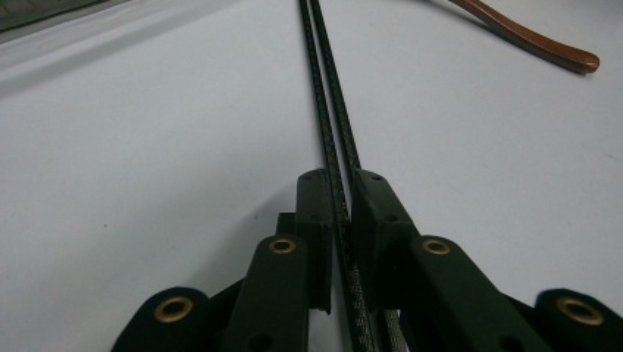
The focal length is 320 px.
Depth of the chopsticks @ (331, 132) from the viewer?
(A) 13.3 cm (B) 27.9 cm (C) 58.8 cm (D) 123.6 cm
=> (A)
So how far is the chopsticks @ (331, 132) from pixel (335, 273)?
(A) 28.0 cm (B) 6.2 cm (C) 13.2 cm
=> (B)
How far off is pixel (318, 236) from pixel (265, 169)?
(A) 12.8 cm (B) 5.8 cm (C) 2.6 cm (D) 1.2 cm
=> (B)
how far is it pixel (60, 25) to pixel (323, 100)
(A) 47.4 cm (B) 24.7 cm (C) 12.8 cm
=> (C)
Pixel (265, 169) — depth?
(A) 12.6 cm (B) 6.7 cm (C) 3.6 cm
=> (A)
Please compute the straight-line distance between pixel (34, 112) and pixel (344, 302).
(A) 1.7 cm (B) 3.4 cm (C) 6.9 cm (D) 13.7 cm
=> (D)
